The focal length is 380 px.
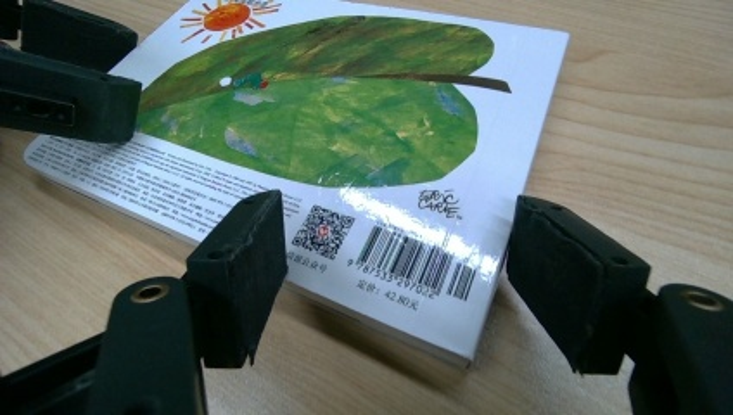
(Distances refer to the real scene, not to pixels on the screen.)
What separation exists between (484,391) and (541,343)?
0.021 metres

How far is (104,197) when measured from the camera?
134 mm

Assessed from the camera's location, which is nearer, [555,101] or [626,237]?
[626,237]

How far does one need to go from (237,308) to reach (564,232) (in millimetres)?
64

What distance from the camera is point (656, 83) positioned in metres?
0.147

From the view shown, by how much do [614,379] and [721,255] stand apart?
0.172ft

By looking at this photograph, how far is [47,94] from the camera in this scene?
0.119 meters

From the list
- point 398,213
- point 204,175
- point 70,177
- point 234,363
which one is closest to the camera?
point 234,363

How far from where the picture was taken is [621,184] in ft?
0.411

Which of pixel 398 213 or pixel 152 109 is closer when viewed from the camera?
pixel 398 213

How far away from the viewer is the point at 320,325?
0.364 ft

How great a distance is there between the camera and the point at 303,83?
0.467 feet

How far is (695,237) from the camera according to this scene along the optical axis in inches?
4.47

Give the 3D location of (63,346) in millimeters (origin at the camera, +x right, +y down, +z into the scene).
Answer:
(-93, 43, 115)

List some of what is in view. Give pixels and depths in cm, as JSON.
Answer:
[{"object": "barcode", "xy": [415, 260], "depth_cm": 9.2}]

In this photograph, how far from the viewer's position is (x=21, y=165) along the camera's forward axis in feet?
0.517

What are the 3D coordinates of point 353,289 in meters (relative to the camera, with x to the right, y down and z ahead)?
(-0.003, 0.020, 0.091)

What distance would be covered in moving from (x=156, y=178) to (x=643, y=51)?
196 mm
